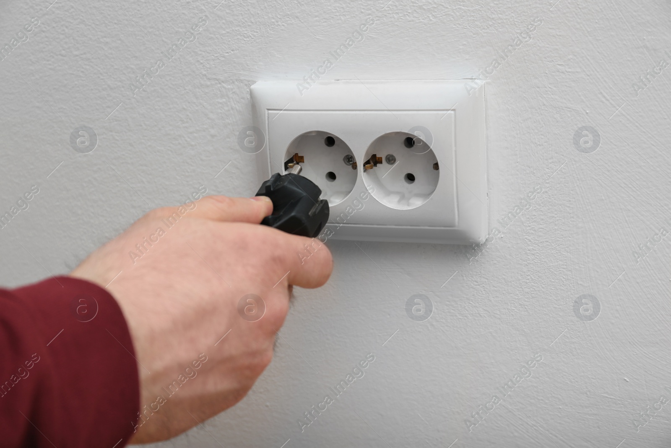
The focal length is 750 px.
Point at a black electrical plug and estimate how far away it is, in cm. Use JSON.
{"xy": [295, 203], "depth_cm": 38.1}
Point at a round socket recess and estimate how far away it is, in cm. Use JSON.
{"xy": [402, 171], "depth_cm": 41.3}
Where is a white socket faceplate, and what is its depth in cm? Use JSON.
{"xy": [384, 136], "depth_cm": 40.7}
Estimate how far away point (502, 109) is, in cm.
39.3
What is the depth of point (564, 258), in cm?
40.4
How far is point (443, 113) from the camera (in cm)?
38.5
